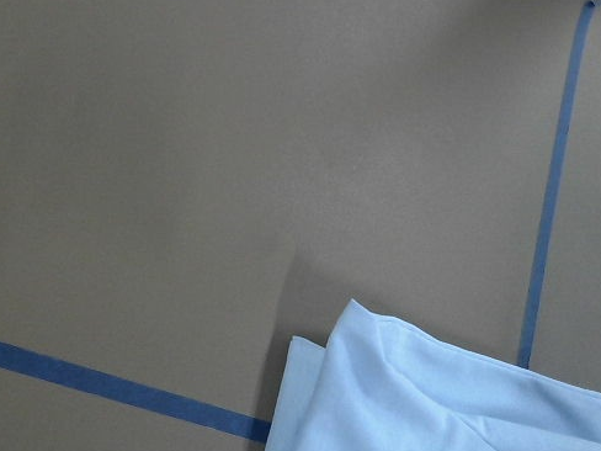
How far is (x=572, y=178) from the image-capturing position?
390 mm

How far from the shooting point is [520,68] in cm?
38.6

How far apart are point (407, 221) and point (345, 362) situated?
0.307ft

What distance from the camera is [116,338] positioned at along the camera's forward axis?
0.830 feet

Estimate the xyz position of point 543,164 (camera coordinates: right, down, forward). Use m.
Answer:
(0.157, -0.039, 0.381)

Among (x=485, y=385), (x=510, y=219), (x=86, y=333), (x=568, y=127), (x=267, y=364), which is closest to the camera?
(x=86, y=333)

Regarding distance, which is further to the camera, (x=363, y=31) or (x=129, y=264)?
(x=363, y=31)

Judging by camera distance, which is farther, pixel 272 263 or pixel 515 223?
pixel 515 223

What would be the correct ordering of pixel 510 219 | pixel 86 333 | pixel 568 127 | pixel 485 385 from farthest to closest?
pixel 568 127 > pixel 510 219 > pixel 485 385 > pixel 86 333

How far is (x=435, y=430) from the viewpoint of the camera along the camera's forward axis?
307mm

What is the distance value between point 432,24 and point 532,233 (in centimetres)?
14.4

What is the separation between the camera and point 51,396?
0.781 ft

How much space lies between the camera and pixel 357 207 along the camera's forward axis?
317 millimetres

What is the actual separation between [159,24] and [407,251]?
0.18 m

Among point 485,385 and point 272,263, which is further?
point 485,385

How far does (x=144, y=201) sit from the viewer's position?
0.878 ft

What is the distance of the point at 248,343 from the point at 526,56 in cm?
26.8

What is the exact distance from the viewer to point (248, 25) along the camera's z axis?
1.003 ft

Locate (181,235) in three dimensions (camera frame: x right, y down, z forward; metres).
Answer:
(-0.057, 0.005, 0.273)

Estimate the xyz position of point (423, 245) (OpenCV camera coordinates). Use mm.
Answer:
(70, 12, 331)

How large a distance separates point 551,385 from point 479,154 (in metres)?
0.14

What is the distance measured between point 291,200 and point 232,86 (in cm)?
6.6

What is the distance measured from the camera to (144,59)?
27.8cm
